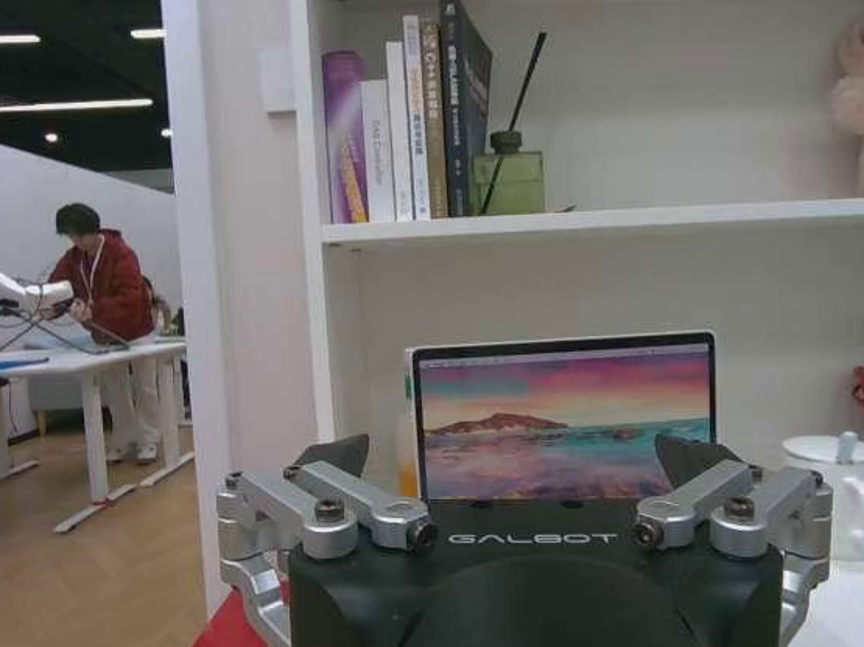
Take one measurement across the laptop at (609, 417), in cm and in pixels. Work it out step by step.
Physical span ≈ 29.8 cm
Endpoints: (416, 428), (714, 412)
Span in pixels = √((714 − 416)² + (428 − 412)²) = 298 px
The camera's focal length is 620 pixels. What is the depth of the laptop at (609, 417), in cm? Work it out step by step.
Depth = focal length × physical span ÷ span in pixels = 620 × 29.8 ÷ 298 = 62.0 cm
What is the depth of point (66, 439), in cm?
443.5
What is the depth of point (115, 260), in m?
3.424
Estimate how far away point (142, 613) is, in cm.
198.8
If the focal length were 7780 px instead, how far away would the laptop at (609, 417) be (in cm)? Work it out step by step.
Depth = focal length × physical span ÷ span in pixels = 7780 × 29.8 ÷ 298 = 778.0 cm
